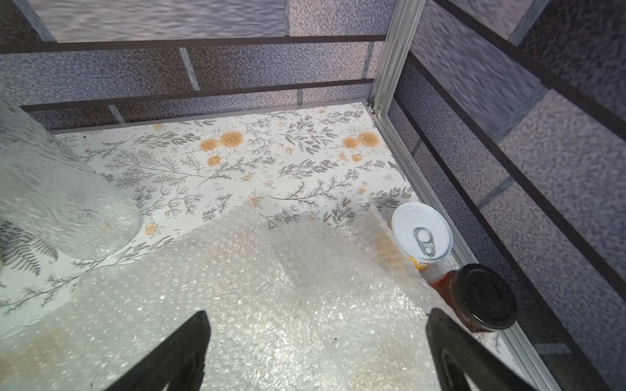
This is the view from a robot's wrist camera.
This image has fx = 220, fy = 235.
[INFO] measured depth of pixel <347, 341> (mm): 249
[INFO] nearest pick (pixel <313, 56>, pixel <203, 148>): pixel <203, 148>
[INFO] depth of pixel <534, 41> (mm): 260
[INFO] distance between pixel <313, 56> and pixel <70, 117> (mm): 467
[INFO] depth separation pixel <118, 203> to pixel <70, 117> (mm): 133
